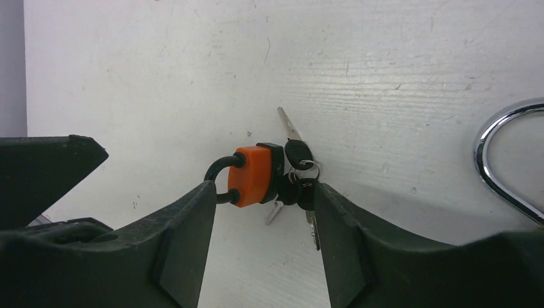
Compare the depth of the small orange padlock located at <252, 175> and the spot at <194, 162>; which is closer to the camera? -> The small orange padlock located at <252, 175>
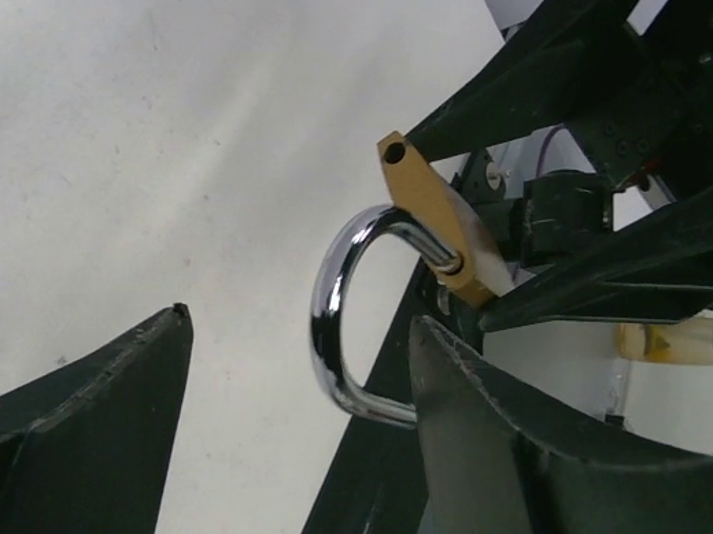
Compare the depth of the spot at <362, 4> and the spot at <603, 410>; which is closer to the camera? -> The spot at <362, 4>
